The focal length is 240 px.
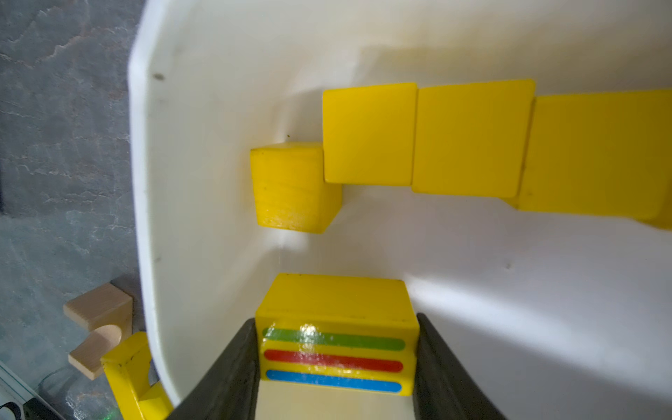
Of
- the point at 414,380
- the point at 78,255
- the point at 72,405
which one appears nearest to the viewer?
the point at 414,380

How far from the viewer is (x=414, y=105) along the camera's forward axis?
0.240ft

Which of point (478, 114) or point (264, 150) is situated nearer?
point (478, 114)

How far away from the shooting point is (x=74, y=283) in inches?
8.69

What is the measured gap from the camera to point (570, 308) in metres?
0.10

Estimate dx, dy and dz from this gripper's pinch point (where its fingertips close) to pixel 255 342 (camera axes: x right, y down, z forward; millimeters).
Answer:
(-28, -4, -10)

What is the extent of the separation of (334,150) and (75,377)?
395 millimetres

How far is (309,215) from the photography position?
0.299ft

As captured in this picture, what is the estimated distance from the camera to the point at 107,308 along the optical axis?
182 mm

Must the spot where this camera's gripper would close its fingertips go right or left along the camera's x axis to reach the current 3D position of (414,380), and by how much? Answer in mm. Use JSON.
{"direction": "right", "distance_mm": 29}

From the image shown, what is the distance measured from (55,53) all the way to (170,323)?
205 mm

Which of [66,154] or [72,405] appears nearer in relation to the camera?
[66,154]

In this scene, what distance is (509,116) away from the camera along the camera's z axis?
0.07 metres

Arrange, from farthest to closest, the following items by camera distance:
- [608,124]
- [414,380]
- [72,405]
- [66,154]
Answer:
[72,405] > [66,154] > [414,380] > [608,124]

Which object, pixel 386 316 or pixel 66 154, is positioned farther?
pixel 66 154

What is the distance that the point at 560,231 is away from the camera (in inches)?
3.67

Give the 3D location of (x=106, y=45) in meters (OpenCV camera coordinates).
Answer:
(-0.141, -0.092, 0.147)

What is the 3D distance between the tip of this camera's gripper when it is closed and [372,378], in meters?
0.02

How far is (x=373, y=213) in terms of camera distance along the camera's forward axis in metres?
0.12

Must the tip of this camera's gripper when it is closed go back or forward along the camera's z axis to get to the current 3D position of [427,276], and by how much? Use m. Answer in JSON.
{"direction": "forward", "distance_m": 0.018}

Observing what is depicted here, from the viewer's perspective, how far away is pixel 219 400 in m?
0.06

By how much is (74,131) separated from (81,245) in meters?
0.09

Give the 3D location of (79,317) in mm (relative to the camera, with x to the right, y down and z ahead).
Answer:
(-183, 78, 171)

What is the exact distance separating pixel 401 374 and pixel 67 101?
26.3 cm

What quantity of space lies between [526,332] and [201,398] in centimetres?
12.8

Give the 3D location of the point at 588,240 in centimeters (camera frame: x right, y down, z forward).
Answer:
(10.0, 1.4, 9.1)

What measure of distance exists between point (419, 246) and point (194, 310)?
102 millimetres
